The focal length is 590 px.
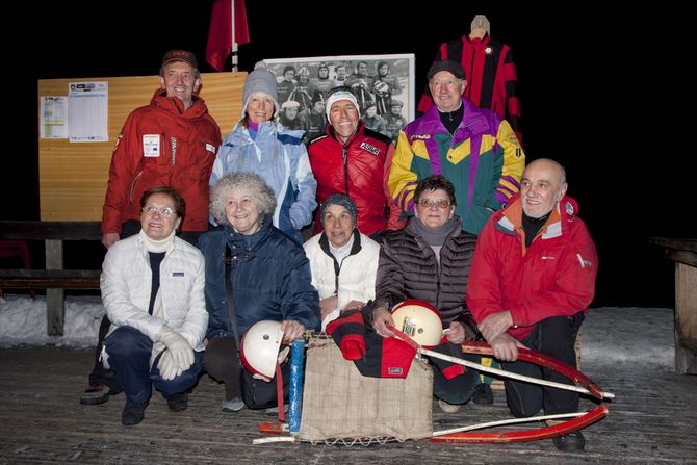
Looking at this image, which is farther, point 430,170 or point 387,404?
point 430,170

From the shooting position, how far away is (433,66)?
168 inches

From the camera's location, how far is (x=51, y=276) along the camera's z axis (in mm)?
5500

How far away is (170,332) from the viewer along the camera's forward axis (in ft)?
11.5

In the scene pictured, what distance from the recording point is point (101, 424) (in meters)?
3.47

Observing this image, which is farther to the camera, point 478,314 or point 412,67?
point 412,67

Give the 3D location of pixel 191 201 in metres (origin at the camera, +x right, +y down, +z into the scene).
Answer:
(-1.15, -0.23, 4.31)

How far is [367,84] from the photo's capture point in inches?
207

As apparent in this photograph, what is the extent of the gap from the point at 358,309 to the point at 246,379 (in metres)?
0.81

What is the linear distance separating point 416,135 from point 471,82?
3.49 feet

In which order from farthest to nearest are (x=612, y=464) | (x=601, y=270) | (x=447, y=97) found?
(x=601, y=270) > (x=447, y=97) > (x=612, y=464)

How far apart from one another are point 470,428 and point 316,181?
2113mm

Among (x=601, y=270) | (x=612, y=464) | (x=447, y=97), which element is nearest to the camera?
(x=612, y=464)

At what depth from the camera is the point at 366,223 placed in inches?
172

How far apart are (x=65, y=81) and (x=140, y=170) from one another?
2.07m

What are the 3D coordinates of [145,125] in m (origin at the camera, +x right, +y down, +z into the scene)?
(-1.47, -0.77, 4.23)

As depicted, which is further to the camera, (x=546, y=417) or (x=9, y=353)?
(x=9, y=353)

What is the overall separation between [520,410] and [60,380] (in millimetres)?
3309

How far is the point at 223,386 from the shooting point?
427cm

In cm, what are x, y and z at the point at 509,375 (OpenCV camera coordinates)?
(81, 72, 295)

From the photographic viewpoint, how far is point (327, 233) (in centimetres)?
392

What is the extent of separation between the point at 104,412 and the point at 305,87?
3153mm

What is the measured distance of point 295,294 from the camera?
3.63m
